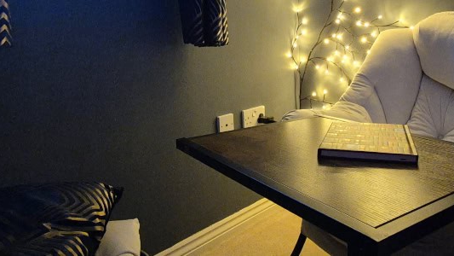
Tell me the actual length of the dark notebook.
0.212 m
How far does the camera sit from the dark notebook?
1.134 m
